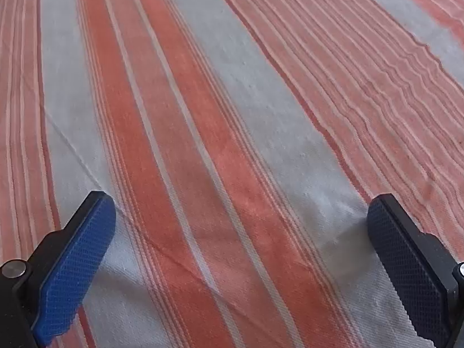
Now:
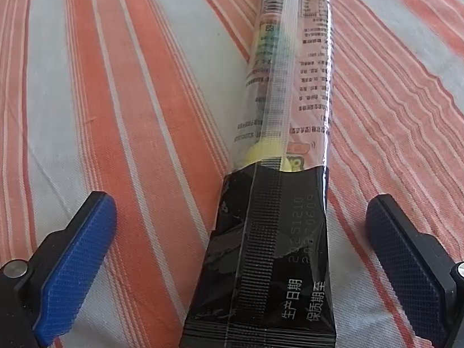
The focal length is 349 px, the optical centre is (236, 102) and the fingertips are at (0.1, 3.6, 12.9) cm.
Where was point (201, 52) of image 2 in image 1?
[207, 26]
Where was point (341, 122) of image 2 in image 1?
[338, 81]
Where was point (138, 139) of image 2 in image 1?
[151, 101]
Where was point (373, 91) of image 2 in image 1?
[366, 56]
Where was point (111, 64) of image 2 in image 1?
[123, 38]
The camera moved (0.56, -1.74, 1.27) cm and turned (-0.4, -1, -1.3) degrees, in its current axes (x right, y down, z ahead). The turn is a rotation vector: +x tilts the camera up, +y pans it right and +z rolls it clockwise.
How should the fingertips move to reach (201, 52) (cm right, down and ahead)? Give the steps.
Match in image 1: (207, 26)
Lens distortion: small
Corrected for the turn = (207, 26) rotated by (0.4, 1, 1.3) degrees = (215, 23)
Shift in y = 23 - 52 = -29 px
Pixels from centre = 23 - 102 = -79 px
Depth = (focal length * move down - pixels from centre * move ahead) / shift = (349 * (-1.74) - (-79) * 1.27) / (-29) = (-607.26 - (-100.33)) / (-29) = -506.93 / (-29) = 17.5 cm
Right of the camera = (x - centre x) * depth / focal length = (201 - 236) * 17.5 / 349 = -1.8 cm
Down from the camera = (y - centre y) * depth / focal length = (52 - 102) * 17.5 / 349 = -2.5 cm
From the fingertips = (right, down, depth) - fingertips = (-1.8, -2.5, 17.5) - (0.1, 3.6, 12.9) = (-1.9, -6.1, 4.6) cm
Between the fingers? no
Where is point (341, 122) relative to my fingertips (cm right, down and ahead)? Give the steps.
Match in image 1: (338, 81)
Lens distortion: small
Corrected for the turn = (338, 81) rotated by (0.4, 1, 1.3) degrees = (345, 81)
Shift in y = 81 - 122 = -41 px
Pixels from centre = 81 - 102 = -21 px
Depth = (focal length * move down - pixels from centre * move ahead) / shift = (349 * (-1.74) - (-21) * 1.27) / (-41) = (-607.26 - (-26.67)) / (-41) = -580.59 / (-41) = 14.2 cm
Right of the camera ≈ 4.4 cm
Down from the camera ≈ 0.8 cm
From the fingertips = (right, down, depth) - fingertips = (4.4, 0.8, 14.2) - (0.1, 3.6, 12.9) = (4.3, -2.8, 1.3) cm
Between the fingers? no
